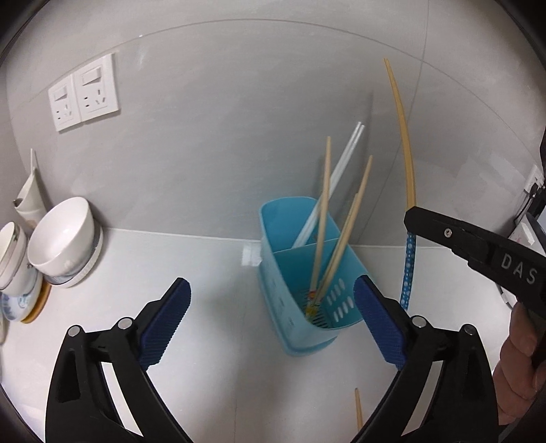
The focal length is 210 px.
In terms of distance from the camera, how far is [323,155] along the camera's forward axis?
0.26m

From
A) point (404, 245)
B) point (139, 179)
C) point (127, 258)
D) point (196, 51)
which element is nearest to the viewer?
point (196, 51)

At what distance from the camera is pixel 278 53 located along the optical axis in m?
0.17

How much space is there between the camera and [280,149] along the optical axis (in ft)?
0.83

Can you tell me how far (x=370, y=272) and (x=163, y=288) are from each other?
13.92 inches

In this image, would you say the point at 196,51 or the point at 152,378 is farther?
the point at 152,378

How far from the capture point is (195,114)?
8.59 inches

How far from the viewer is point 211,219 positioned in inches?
13.48

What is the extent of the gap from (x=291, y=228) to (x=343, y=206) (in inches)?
3.92

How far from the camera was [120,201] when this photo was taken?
1.025ft

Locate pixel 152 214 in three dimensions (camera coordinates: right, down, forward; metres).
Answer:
(-0.213, -0.017, 0.334)

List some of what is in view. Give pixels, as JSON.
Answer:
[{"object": "blue utensil holder", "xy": [307, 273]}]

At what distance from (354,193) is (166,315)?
29.1 centimetres

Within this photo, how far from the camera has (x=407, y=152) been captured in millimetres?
131

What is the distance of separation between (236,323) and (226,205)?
176 mm

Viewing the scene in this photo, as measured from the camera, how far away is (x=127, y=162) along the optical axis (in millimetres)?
259

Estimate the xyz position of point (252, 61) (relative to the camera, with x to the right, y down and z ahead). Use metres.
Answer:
(-0.019, -0.175, 0.176)

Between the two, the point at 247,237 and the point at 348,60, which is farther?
the point at 247,237
